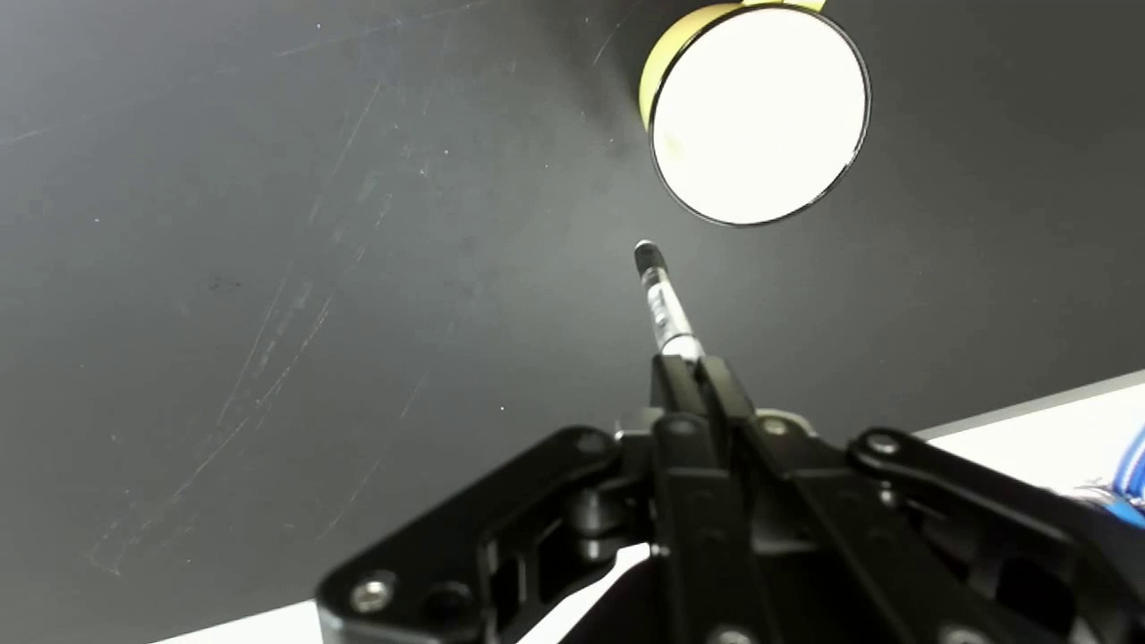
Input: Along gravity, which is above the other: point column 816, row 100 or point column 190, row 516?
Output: It's point column 816, row 100.
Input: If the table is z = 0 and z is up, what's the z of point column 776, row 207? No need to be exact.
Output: It's 9 cm up.
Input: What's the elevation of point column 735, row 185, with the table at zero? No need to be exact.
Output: Its height is 9 cm.
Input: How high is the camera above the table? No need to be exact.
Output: It's 38 cm up.
